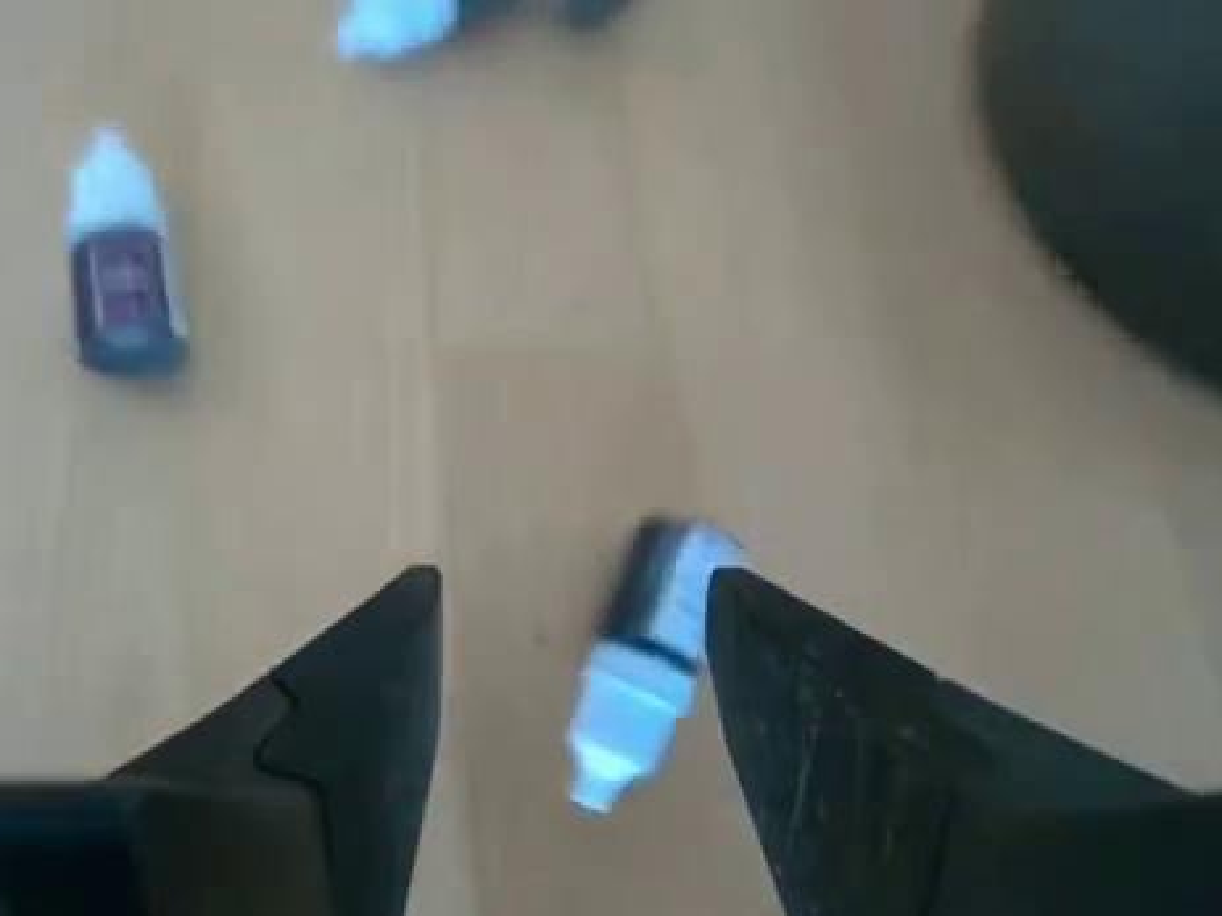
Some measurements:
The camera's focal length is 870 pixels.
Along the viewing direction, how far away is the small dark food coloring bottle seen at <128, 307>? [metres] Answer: 0.150 m.
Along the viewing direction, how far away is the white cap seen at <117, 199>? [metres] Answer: 0.157 m.
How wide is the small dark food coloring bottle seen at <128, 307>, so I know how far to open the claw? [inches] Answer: 0.7 in.
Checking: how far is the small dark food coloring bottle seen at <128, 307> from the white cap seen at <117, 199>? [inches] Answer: 0.9 in.
